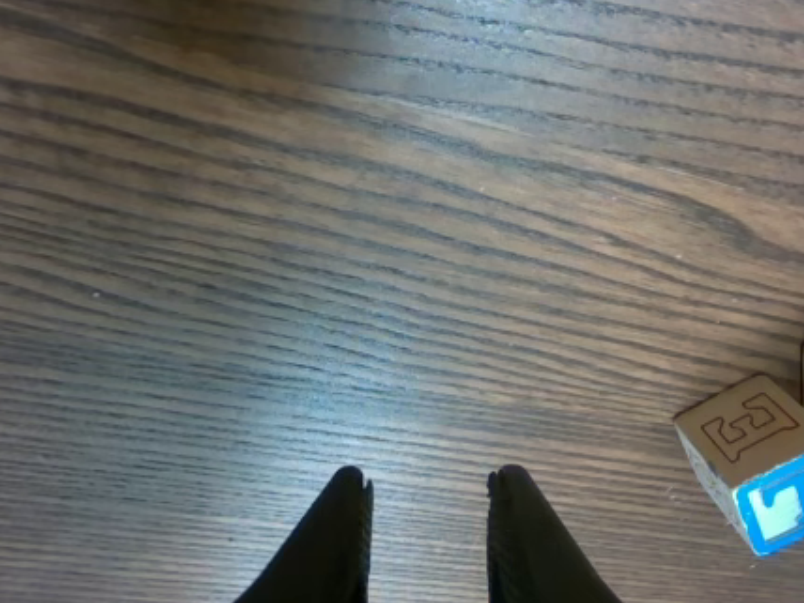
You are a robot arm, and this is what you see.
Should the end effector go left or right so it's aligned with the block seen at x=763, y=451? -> right
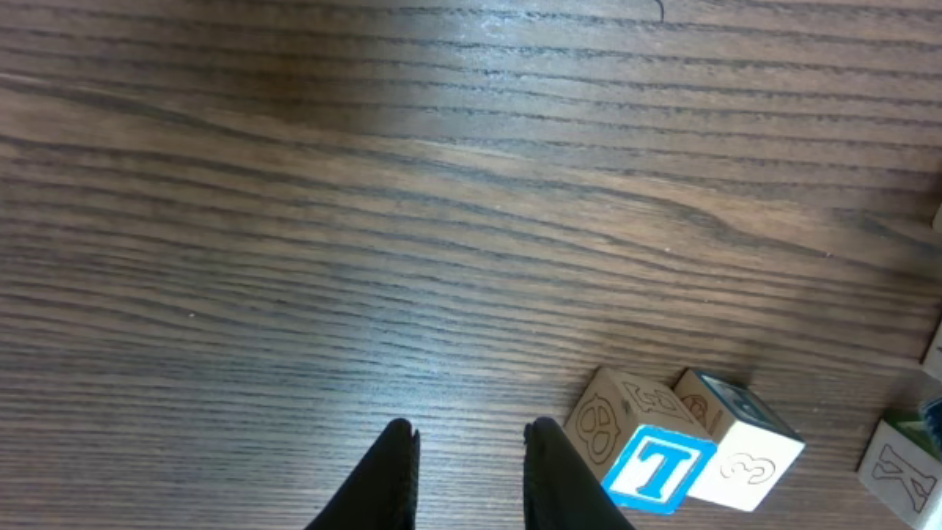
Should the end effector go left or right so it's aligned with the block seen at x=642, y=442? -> right
